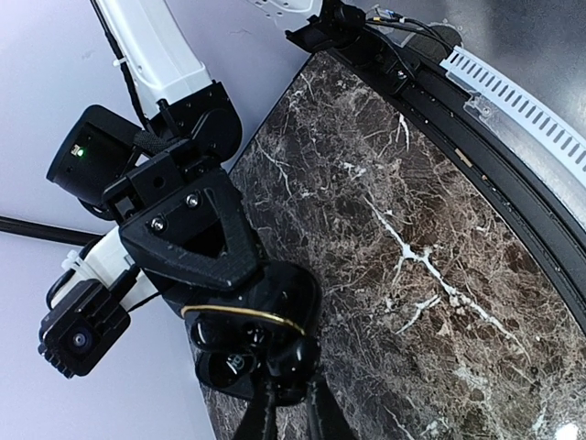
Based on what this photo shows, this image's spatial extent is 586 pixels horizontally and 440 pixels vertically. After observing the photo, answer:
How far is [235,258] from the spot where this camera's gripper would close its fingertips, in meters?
0.050

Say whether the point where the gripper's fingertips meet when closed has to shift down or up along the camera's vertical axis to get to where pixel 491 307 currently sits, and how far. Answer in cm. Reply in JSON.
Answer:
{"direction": "down", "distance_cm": 3.5}

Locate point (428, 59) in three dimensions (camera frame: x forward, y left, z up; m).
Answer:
(0.366, -0.200, 0.225)

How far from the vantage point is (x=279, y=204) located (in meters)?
0.558

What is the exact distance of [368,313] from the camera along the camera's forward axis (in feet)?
1.256

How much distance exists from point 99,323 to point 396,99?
0.431 m

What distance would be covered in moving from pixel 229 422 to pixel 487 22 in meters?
0.828

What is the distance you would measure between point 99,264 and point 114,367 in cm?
61.2

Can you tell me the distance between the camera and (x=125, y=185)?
156 mm

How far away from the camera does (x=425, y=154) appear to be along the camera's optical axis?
35.9 cm

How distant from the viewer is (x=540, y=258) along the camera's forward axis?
237 millimetres

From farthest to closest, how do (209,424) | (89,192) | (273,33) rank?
(209,424)
(273,33)
(89,192)

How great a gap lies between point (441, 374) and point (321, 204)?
29.6 centimetres

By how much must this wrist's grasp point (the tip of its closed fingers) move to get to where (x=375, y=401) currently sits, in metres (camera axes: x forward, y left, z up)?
(0.252, -0.113, -0.175)

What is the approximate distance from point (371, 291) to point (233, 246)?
1.010 ft

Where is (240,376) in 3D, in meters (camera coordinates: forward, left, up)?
(0.104, 0.016, -0.056)

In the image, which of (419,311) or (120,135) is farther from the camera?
(419,311)

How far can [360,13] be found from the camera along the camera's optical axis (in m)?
0.349

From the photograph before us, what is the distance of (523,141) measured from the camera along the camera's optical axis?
26.2 centimetres

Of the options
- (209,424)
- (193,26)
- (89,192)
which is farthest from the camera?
(209,424)

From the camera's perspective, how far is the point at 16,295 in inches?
21.40

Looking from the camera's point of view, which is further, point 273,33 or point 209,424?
point 209,424

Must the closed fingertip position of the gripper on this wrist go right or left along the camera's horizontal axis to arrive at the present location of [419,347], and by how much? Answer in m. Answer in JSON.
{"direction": "right", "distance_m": 0.153}

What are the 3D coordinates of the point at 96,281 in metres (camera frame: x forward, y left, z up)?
(0.144, 0.100, -0.032)

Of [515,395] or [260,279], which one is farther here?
[515,395]

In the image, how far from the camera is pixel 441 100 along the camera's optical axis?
0.346 metres

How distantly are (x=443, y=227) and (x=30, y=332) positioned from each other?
0.820 meters
